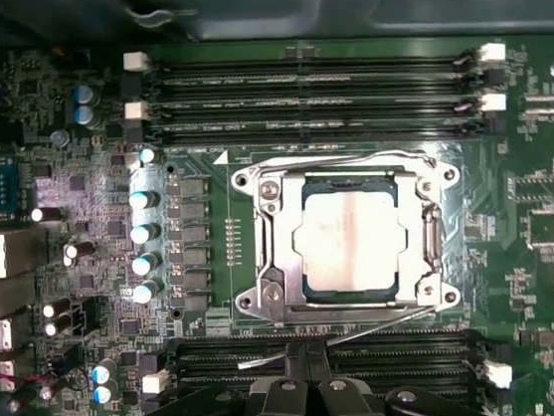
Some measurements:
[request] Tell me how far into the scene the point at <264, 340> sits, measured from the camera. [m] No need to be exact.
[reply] about 0.18 meters
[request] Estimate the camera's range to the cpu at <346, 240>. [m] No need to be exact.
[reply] about 0.17 meters
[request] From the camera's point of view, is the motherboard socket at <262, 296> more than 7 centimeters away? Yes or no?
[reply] yes
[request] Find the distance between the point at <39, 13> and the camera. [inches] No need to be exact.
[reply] about 6 inches
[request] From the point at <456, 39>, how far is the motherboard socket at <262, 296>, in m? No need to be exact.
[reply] about 0.14 meters
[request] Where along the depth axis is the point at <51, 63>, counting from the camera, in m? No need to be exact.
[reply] about 0.18 meters
